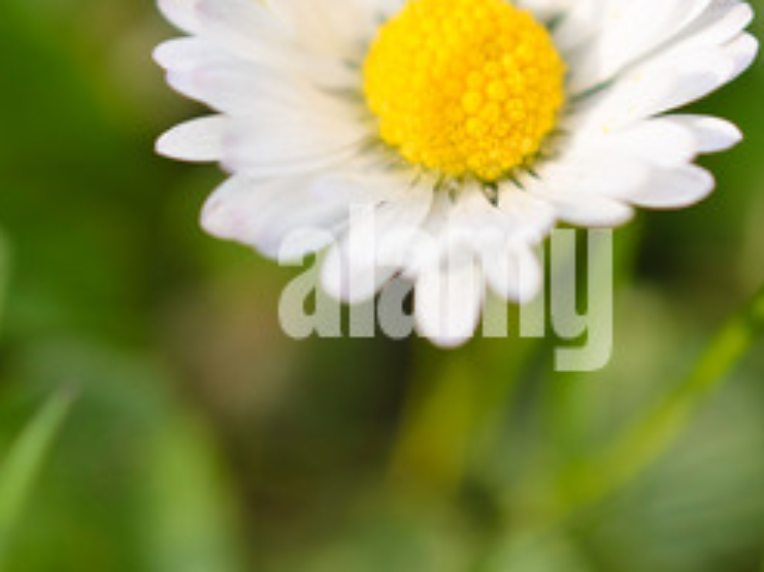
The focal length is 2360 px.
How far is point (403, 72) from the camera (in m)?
0.087
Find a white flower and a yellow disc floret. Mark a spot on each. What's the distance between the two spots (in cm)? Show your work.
White flower: at (453, 63), depth ≈ 8.6 cm
Yellow disc floret: at (465, 85), depth ≈ 8.6 cm
Difference across the image ≈ 0.1 cm
Depth difference = 8.6 - 8.6 = 0.0 cm
Straight-line distance = √(difference across the image² + depth difference²) = √(0.1² + 0.0²) = 0.1 cm
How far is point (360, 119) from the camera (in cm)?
8.8
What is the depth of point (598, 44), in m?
0.087
